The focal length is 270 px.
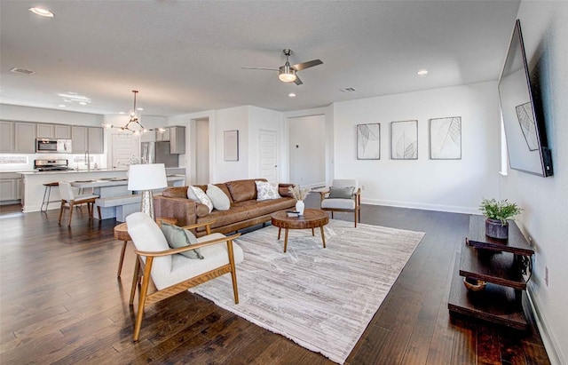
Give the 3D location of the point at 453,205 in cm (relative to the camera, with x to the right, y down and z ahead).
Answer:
(380, 52, 608)

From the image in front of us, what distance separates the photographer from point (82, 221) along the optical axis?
547 cm

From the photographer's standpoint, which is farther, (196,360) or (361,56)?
(361,56)

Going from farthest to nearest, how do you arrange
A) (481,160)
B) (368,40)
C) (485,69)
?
(481,160) → (485,69) → (368,40)

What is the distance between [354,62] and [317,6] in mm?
1800

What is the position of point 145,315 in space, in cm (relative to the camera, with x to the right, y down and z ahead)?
(-111, 106, 217)

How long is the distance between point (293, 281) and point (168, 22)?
316 cm

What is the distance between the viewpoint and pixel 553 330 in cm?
172

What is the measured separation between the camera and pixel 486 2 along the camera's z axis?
274cm

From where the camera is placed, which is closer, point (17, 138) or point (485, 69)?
point (485, 69)

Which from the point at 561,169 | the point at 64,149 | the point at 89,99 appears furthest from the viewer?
the point at 64,149

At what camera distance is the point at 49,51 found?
3877 mm

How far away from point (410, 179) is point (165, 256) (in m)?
6.10

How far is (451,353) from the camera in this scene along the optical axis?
174 centimetres

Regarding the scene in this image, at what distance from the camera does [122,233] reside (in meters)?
2.71

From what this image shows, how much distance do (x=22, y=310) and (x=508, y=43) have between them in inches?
243

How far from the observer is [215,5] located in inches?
108

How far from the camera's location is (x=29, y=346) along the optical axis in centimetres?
181

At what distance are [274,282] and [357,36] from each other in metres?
3.11

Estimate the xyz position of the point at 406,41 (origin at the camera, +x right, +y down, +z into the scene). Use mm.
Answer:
(1620, -1873, 3613)

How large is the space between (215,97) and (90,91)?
2.70m

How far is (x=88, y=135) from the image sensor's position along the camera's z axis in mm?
8977

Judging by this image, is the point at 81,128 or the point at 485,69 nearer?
the point at 485,69
